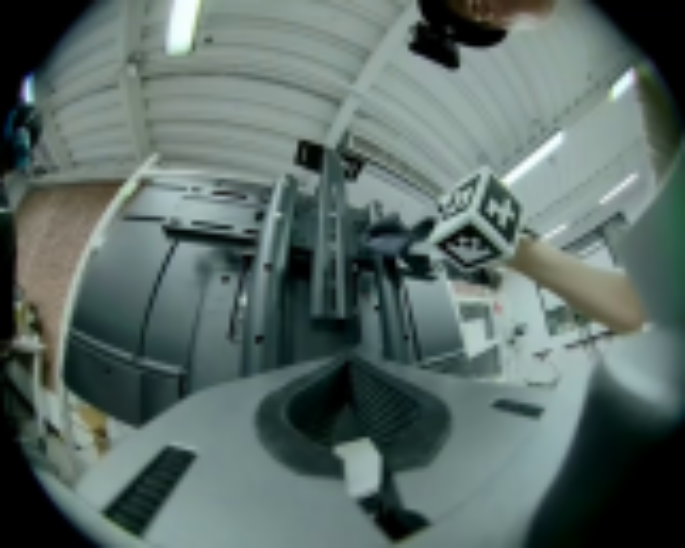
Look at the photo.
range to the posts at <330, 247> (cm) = 31
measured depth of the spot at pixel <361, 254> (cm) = 34
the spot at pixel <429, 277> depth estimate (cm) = 43
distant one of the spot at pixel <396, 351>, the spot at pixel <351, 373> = spot at pixel <396, 351>
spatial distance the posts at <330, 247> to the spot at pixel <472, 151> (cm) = 223
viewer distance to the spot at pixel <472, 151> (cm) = 127
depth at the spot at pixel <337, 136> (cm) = 114
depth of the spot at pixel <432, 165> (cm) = 150
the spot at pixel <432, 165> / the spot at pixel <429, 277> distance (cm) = 183
